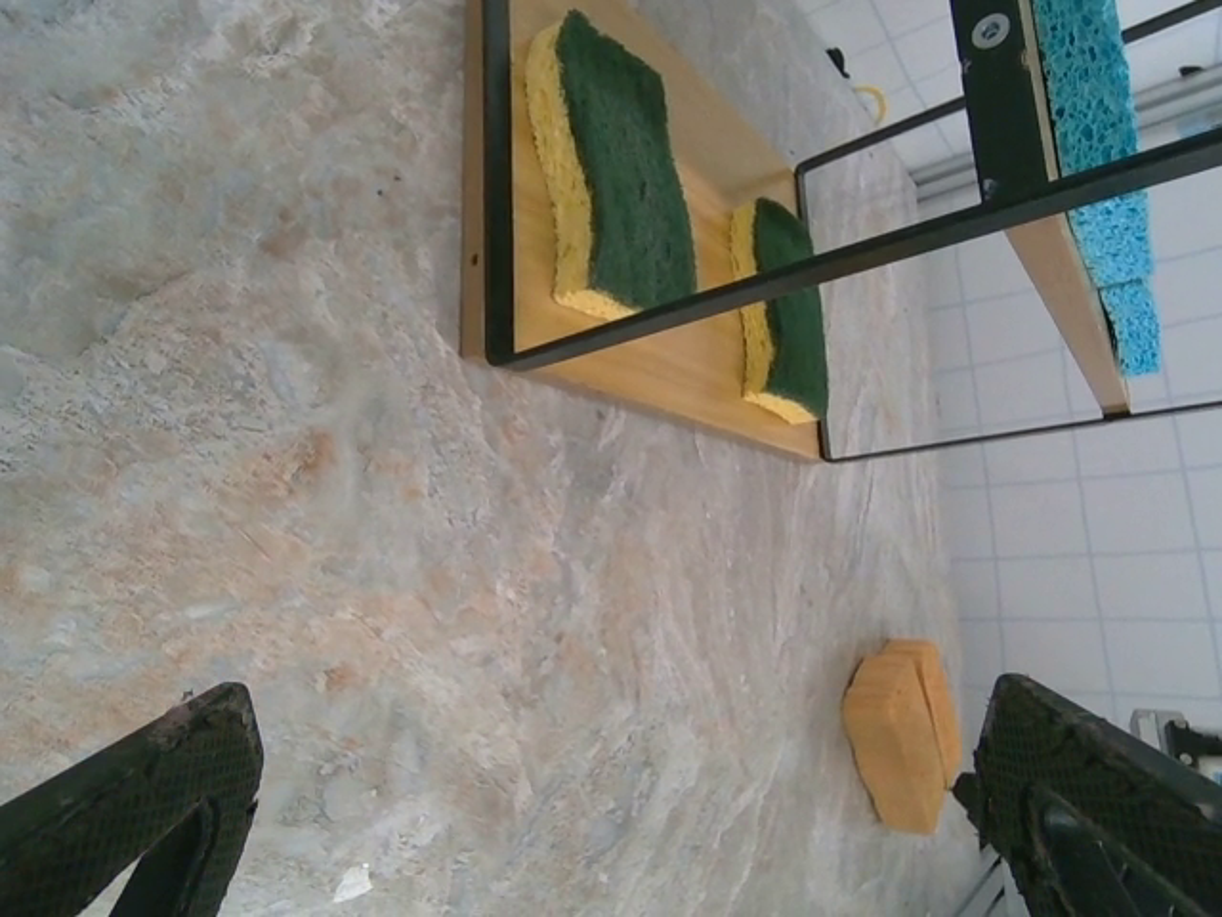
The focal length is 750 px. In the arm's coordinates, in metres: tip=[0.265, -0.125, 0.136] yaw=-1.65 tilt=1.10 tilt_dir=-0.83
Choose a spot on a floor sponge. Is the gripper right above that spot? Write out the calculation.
Floor sponge: pixel (596, 100)
Where the gripper would land: (166, 684)
Offset right in the image ≈ 0.111 m
Offset up in the image ≈ 0.207 m
Image right, in the arm's axes = (cos(yaw), sin(yaw)) = (cos(-1.65), sin(-1.65)) = (-0.079, -0.997)
Image up, in the arm's axes = (-sin(yaw), cos(yaw)) = (0.997, -0.079)
Move = offset right × image right + offset up × image up = 0.111 × (-0.079, -0.997) + 0.207 × (0.997, -0.079) = (0.198, -0.127) m
New position = tip + move = (0.265, -0.125) + (0.198, -0.127) = (0.463, -0.252) m
Distance to move = √(0.198² + (-0.127)²) = 0.235 m
Lined up (within 0.02 m)? 0.235 ≥ 0.02, so no
